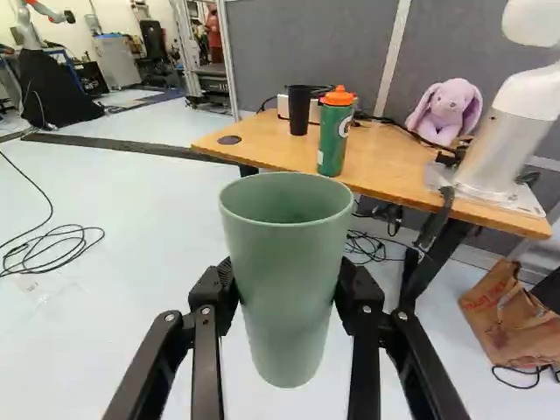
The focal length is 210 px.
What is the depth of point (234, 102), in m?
1.289
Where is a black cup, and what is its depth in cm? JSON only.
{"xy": [298, 92], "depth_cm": 73.4}
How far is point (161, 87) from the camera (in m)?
5.374
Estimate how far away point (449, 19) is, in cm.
71.1
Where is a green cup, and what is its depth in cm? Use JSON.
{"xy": [289, 240], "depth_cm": 9.9}
